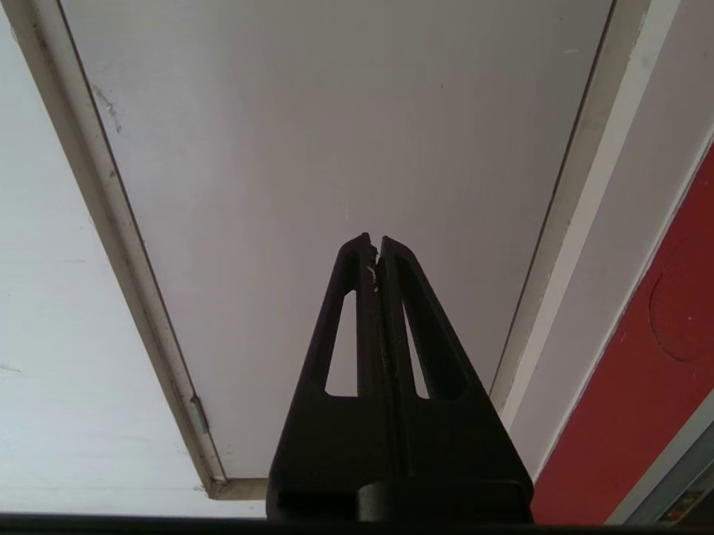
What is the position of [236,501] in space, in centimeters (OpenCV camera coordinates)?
(-25.7, 49.8, 101.8)

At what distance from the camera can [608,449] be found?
2.310 ft

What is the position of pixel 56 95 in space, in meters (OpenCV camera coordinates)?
(-0.301, -0.172, 0.472)

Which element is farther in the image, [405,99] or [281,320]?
[281,320]

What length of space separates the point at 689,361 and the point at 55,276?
29.66 inches

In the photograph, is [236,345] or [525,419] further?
[525,419]

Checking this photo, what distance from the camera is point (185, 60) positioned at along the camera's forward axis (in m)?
0.47

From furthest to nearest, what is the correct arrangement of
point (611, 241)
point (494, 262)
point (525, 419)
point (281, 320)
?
point (525, 419), point (281, 320), point (494, 262), point (611, 241)

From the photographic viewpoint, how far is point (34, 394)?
2.512ft

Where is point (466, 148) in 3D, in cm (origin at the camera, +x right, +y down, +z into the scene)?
(12.0, -13.1, 54.4)

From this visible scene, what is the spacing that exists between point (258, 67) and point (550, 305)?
486 mm

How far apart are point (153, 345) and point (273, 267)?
240 millimetres

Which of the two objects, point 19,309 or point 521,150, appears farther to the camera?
point 19,309

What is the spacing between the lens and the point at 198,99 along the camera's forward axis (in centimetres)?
49.3

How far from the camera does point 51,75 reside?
464 millimetres

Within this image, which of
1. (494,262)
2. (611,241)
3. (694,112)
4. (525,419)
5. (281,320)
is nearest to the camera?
(694,112)

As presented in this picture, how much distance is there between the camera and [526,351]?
2.488 feet

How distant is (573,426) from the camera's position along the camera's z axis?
806mm

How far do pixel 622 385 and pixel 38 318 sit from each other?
0.80 metres

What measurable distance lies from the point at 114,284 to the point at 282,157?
282 millimetres

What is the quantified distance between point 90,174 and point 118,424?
494 mm

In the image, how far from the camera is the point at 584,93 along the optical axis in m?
0.52

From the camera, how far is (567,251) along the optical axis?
62.9 centimetres
